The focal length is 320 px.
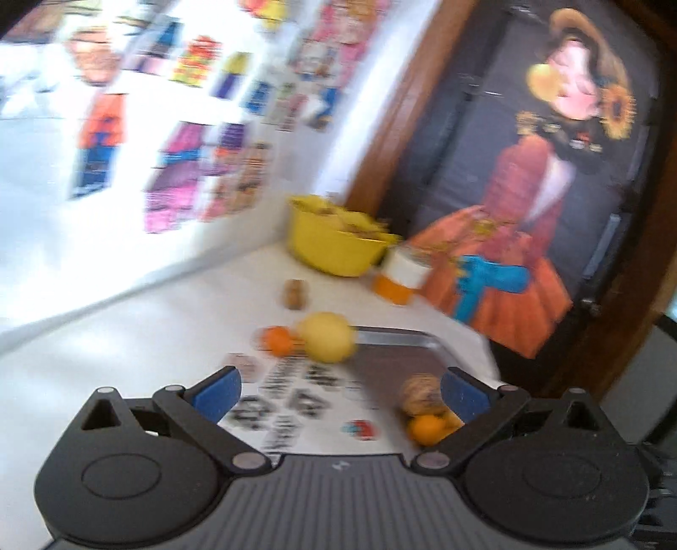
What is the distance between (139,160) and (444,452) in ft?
0.888

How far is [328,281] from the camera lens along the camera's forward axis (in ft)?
1.774

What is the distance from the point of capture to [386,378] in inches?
14.24

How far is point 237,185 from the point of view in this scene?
354 mm

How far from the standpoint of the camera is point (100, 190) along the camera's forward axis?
0.575ft

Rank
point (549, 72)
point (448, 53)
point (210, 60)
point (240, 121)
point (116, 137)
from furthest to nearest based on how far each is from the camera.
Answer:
point (549, 72)
point (448, 53)
point (240, 121)
point (210, 60)
point (116, 137)

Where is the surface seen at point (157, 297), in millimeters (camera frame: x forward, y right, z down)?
(285, -190, 5)

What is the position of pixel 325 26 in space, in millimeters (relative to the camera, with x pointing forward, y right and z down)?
(315, -21, -365)

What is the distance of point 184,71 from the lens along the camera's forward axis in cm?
17.9

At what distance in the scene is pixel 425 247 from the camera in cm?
88.2

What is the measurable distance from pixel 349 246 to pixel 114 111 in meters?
0.405

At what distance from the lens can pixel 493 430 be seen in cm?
6.8

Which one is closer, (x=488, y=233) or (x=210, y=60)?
(x=210, y=60)

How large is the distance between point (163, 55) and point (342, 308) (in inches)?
15.92

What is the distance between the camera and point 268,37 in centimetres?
23.7

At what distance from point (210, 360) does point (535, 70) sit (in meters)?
1.076

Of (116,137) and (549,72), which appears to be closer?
(116,137)

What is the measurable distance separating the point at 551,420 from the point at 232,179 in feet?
1.204

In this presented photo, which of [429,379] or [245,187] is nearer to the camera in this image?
[429,379]

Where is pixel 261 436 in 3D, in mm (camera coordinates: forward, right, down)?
(218, -61, 111)

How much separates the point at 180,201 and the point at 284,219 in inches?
12.54

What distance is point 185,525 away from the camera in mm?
37

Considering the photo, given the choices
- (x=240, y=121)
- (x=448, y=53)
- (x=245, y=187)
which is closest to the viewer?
(x=240, y=121)
